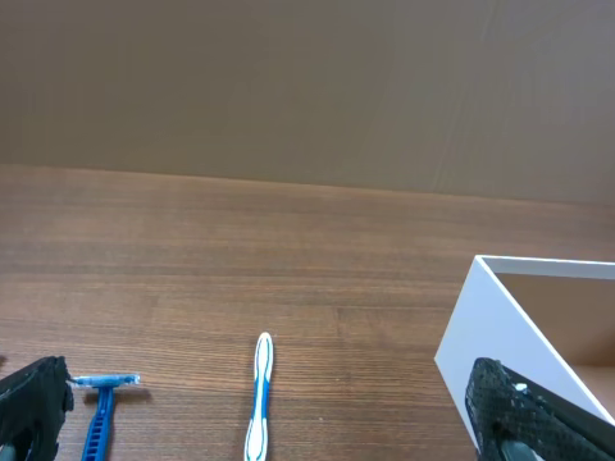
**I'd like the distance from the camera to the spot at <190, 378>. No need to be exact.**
about 30 centimeters

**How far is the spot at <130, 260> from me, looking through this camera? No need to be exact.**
about 41 centimeters

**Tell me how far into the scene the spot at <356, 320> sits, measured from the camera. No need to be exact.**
about 38 centimeters

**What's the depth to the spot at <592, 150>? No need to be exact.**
about 64 centimeters

